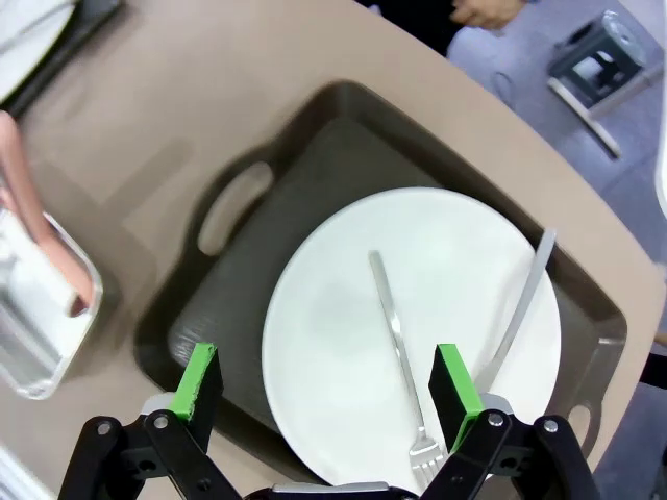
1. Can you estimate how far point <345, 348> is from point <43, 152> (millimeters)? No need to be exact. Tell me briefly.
Just about 334 mm.
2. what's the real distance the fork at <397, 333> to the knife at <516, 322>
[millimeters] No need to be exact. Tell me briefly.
I get 109 mm.
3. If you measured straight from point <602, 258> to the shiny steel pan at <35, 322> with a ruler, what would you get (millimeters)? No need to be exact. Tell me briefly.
Approximately 573 mm.
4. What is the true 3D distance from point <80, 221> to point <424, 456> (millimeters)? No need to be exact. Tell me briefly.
Straight line: 361 mm.
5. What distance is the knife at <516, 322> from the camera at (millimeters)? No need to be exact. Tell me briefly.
That's 303 mm.
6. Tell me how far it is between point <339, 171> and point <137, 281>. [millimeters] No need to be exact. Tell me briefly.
Looks like 191 mm.
